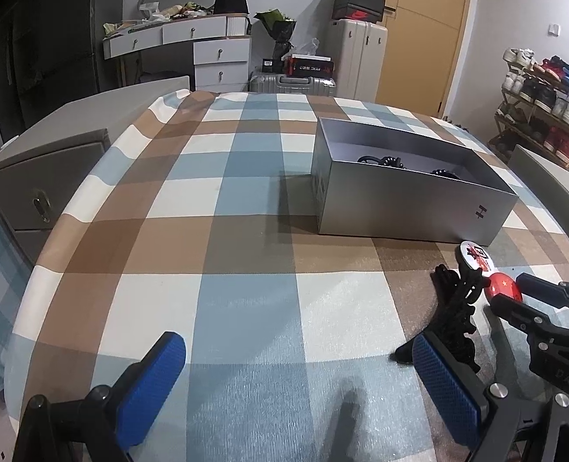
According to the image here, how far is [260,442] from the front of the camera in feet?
0.32

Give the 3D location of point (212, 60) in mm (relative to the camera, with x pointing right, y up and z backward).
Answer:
(-447, 1048, -1368)

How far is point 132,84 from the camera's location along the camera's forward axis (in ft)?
5.13

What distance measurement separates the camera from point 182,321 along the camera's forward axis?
0.15 meters

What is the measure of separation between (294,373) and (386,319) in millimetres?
69

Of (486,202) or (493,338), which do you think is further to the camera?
(486,202)

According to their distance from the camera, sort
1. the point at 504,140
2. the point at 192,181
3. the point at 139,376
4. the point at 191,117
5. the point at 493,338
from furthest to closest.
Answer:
the point at 504,140, the point at 191,117, the point at 192,181, the point at 493,338, the point at 139,376

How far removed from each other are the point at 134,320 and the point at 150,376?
0.09 meters

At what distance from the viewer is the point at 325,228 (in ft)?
0.67

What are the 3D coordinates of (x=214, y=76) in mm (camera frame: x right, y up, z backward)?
(-438, 973, -1444)

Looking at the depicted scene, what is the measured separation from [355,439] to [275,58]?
6.730ft

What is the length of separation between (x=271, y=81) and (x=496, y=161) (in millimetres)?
1205

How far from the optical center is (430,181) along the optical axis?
17.2 cm

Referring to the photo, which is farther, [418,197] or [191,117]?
[191,117]

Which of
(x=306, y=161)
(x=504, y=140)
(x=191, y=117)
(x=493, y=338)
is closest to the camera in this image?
(x=493, y=338)

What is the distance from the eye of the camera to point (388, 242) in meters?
0.21

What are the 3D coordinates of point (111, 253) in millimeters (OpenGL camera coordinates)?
(-139, -14, -183)

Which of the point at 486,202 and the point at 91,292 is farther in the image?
the point at 486,202

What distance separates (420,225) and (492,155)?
1.495ft

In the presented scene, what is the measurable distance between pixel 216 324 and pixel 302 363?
54 mm

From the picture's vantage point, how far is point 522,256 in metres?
0.21

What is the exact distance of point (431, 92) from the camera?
76.87 inches

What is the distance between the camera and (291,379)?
124 millimetres
